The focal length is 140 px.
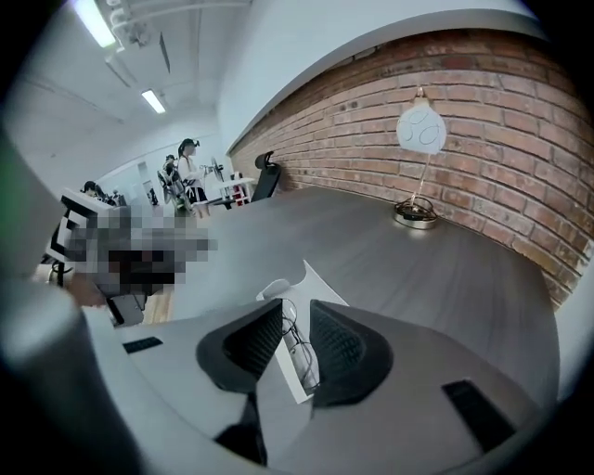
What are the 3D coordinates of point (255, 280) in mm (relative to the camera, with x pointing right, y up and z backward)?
(-84, -90, -264)

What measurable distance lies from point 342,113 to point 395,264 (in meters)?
0.740

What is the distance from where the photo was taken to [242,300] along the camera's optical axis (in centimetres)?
22.4

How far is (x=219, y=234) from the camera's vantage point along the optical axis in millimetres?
460

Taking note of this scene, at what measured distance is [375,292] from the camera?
8.23 inches

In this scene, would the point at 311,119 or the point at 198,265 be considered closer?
the point at 198,265

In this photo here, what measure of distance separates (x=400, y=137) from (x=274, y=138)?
4.181ft

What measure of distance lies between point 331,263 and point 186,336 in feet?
0.968

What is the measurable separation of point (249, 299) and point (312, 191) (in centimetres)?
72.9

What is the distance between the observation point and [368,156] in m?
0.559

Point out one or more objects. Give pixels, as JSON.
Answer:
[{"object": "glasses", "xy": [290, 327]}]

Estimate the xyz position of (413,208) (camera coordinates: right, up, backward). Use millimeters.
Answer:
(372, 87, -375)

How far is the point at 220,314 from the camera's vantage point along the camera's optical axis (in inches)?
7.81

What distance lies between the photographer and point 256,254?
0.338 m

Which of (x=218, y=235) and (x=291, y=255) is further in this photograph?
(x=218, y=235)

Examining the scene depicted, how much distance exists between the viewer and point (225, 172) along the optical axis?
3.706 meters

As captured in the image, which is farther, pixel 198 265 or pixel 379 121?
pixel 379 121

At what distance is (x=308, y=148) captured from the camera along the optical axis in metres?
0.881
